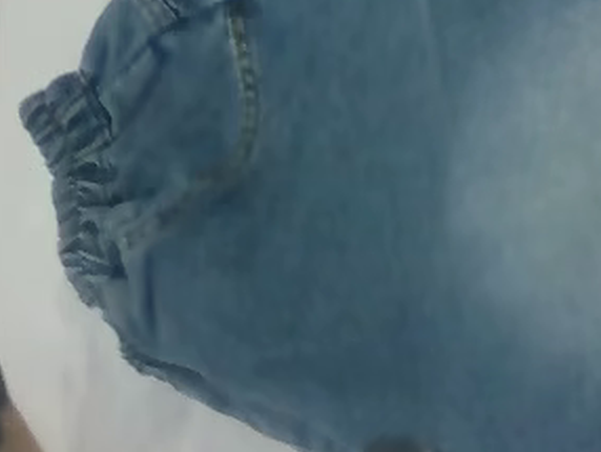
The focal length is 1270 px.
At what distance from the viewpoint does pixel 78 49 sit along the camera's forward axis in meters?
0.64

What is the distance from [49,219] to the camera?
682mm

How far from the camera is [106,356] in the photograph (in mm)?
623

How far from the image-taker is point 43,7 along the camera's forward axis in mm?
676

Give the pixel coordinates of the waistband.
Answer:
(76, 194)

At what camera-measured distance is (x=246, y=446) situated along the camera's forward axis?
1.653 feet

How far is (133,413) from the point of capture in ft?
1.95

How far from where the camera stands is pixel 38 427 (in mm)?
710
